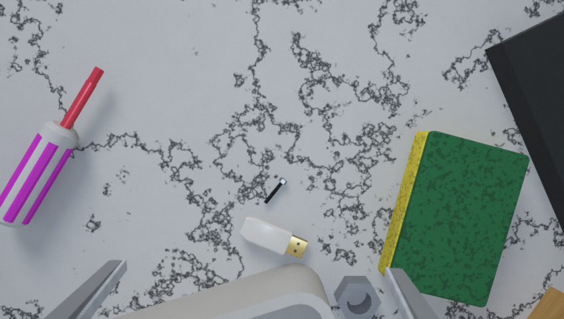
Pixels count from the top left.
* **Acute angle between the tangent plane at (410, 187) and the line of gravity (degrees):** 1 degree
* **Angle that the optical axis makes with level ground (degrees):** 86 degrees
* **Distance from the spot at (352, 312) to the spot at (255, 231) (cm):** 8.4 centimetres
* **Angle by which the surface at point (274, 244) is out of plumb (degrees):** 90 degrees
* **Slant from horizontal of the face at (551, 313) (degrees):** 90 degrees
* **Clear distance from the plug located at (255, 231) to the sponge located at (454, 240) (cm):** 5.2 centimetres
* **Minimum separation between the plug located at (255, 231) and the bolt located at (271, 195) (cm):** 1.0 centimetres
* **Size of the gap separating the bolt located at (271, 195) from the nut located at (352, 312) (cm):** 7.4 centimetres
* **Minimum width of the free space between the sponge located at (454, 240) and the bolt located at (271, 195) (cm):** 7.5 centimetres
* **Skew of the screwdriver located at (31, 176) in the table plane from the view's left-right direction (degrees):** 58 degrees
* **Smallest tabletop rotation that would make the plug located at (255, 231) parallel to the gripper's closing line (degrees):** 21 degrees
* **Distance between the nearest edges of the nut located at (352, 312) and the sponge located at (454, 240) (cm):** 1.0 centimetres
